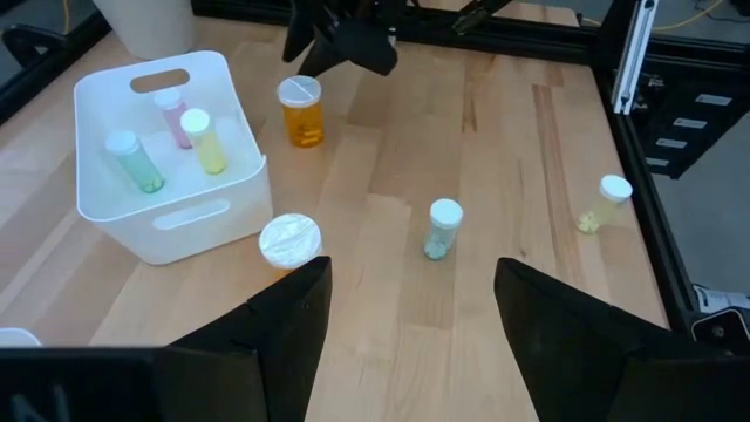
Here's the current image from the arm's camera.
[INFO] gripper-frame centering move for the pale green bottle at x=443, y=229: Right by 1.7 inches; down by 2.4 inches.
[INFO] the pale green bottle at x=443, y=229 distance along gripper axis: 7.6 inches.
